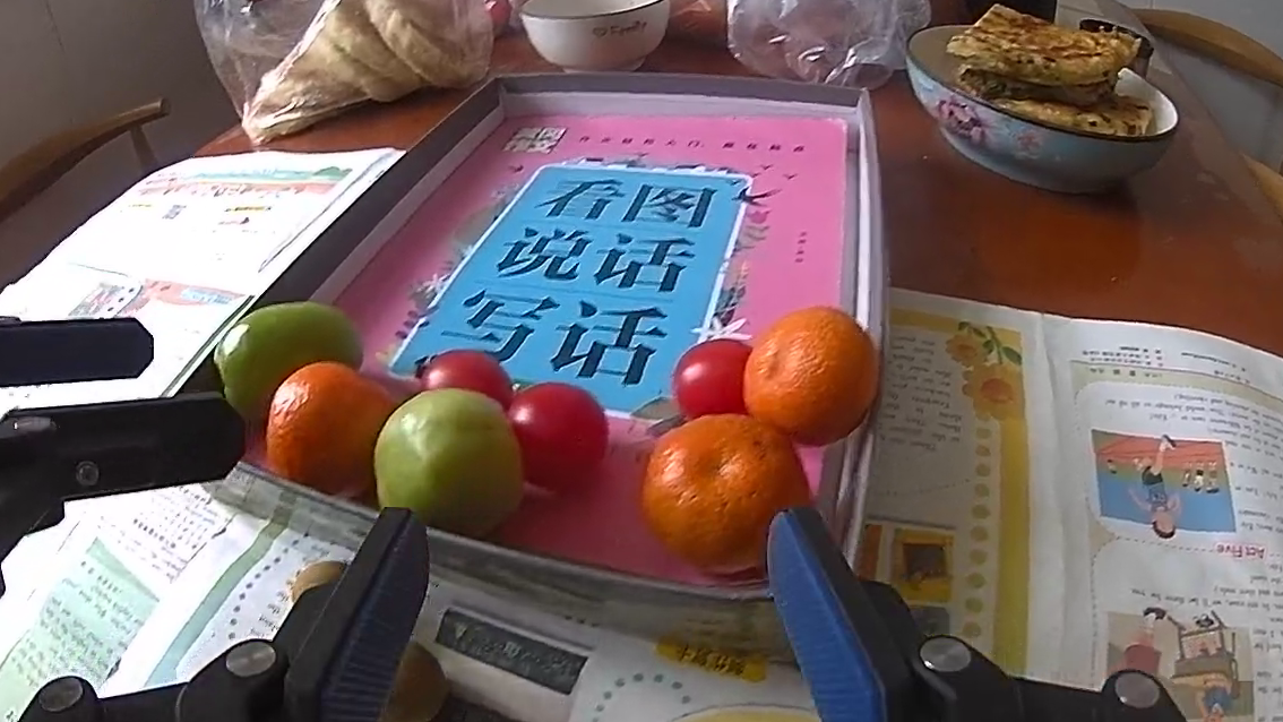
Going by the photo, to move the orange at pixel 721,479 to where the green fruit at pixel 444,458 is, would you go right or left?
Left.
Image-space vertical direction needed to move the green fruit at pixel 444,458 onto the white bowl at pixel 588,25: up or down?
Up.
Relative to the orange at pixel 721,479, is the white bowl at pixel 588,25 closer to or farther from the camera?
Farther.
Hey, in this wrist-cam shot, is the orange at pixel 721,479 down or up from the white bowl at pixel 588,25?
Down.
